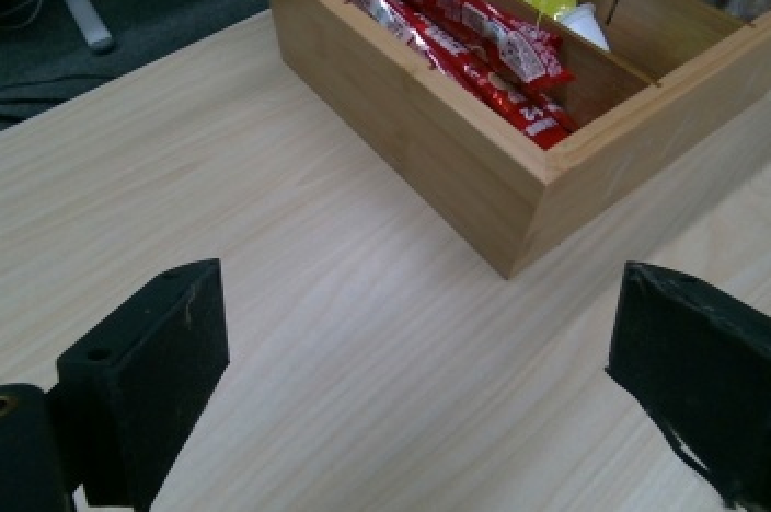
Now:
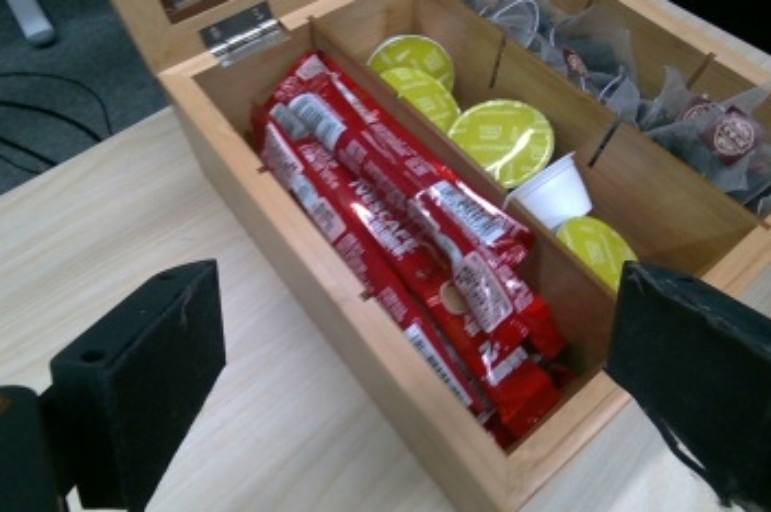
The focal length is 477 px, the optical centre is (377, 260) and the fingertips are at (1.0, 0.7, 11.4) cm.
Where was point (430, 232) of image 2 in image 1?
[479, 27]
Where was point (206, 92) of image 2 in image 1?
out of view
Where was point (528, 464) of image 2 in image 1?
[563, 154]
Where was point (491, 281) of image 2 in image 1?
[528, 49]
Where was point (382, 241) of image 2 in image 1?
[442, 45]
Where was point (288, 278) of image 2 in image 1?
[357, 122]
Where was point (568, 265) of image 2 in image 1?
[590, 58]
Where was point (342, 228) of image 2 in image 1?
[411, 34]
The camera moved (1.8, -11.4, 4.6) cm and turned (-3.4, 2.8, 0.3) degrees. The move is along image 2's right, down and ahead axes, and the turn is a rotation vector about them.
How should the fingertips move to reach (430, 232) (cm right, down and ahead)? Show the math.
Same point in image 1: (479, 27)
Lens distortion: small
Without the rotation = (479, 27) rotated by (3.4, -2.8, -0.3) degrees = (456, -7)
Parallax in y = -7 − 232 = -239 px
Pixels from centre = -7 − 260 = -267 px
Depth = (focal length × move down − pixels from centre × move ahead) / parallax = (477 × (-11.4) − (-267) × 4.6) / (-239) = (-5437.8 − (-1228.2)) / (-239) = -4209.6 / (-239) = 17.6 cm
Right of the camera = (x − centre x) × depth / focal length = (430 − 377) × 17.6 / 477 = 2.0 cm
Down from the camera = (y − centre y) × depth / focal length = (232 − 260) × 17.6 / 477 = -1.0 cm
Offset = (right, down, depth) − fingertips = (2.0, -1.0, 17.6) − (1.0, 0.7, 11.4) = (1.0, -1.7, 6.2) cm
Is that point where the fingertips would close? no
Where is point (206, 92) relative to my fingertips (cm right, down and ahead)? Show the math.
Same point in image 1: out of view, so can't triangulate
Depth ≈ 23.0 cm
Right of the camera = (x − centre x) × depth / focal length = (206 − 377) × 23.0 / 477 = -8.2 cm
Down from the camera = (y − centre y) × depth / focal length = (92 − 260) × 23.0 / 477 = -8.1 cm
Offset = (right, down, depth) − fingertips = (-8.2, -8.1, 23.0) − (1.0, 0.7, 11.4) = (-9.2, -8.8, 11.6) cm
Is that point where the fingertips would close? no
